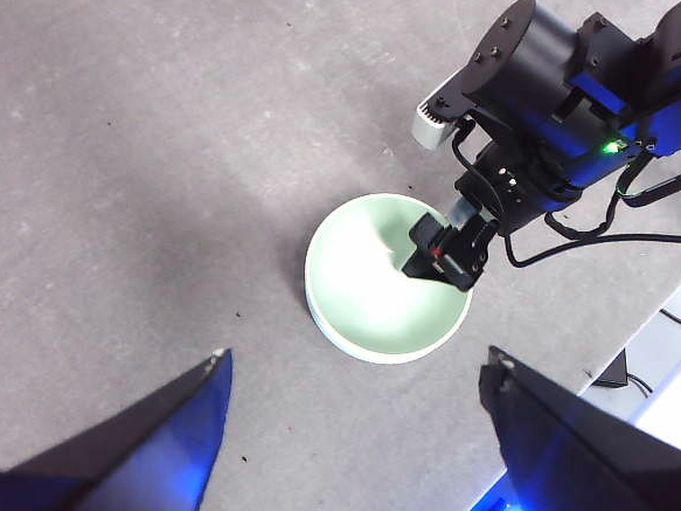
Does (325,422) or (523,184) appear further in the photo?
(325,422)

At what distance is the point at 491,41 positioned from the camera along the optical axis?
1.008 ft

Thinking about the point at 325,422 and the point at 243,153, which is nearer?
the point at 325,422

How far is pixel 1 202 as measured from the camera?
19.97 inches

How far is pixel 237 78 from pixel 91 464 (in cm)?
55.4

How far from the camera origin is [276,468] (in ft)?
1.444

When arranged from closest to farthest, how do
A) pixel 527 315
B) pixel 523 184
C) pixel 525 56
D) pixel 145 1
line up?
pixel 525 56
pixel 523 184
pixel 527 315
pixel 145 1

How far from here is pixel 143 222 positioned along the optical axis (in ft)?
1.676

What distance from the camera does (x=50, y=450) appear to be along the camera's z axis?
0.277 feet

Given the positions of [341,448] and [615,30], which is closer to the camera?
[615,30]

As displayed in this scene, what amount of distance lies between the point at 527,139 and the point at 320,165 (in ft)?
0.874

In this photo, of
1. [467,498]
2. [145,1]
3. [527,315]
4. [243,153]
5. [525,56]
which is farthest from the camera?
[145,1]

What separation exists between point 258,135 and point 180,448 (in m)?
0.491

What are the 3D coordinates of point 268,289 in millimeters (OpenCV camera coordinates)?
(-67, 32, 495)

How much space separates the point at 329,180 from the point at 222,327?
0.183 metres

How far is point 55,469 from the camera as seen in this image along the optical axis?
3.08 inches

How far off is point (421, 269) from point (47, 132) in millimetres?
393

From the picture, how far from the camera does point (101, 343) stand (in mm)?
466

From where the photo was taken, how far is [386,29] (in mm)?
625

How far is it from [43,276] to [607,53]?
18.59 inches

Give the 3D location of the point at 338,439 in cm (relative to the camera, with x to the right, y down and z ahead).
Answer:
(-0.2, 15.7, 45.2)

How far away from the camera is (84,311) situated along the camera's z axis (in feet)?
1.559

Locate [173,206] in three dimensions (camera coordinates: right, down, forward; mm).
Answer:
(-161, -47, 520)
